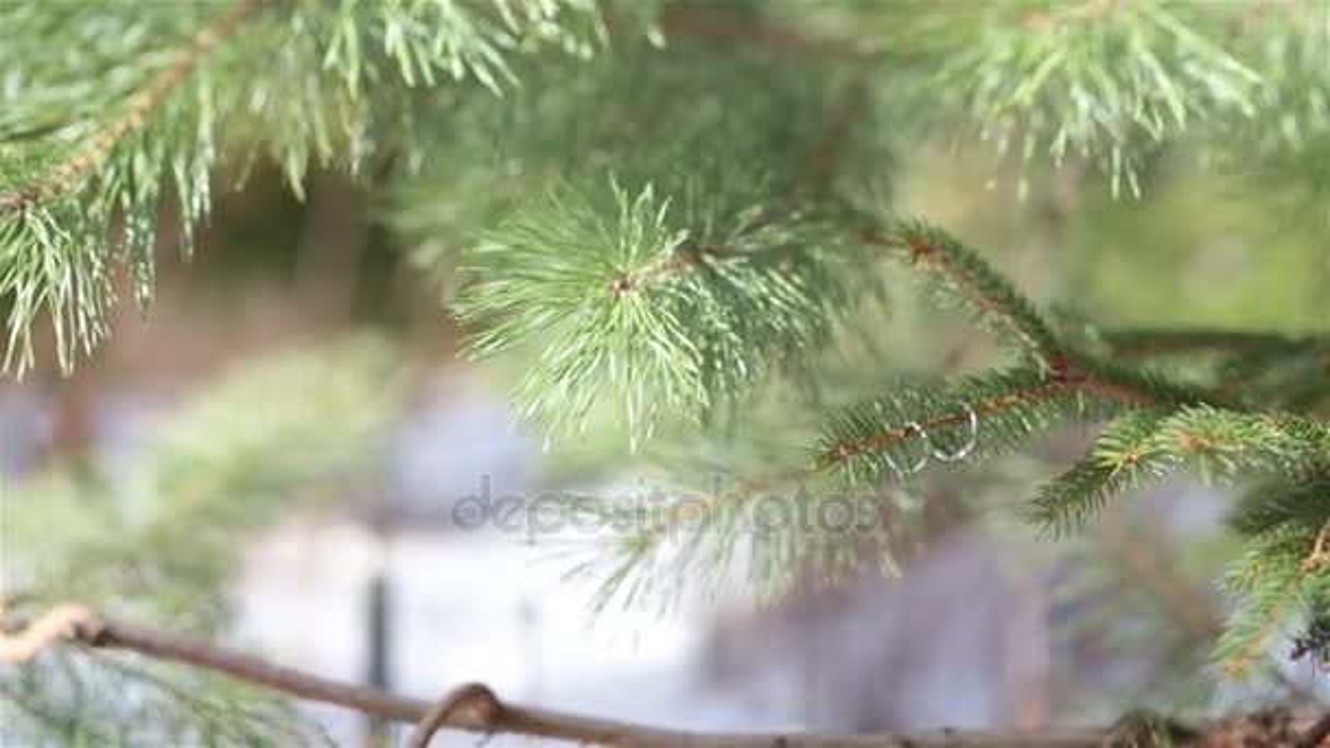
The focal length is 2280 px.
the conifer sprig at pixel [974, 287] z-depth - 84 centimeters
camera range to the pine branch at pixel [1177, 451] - 74 centimeters
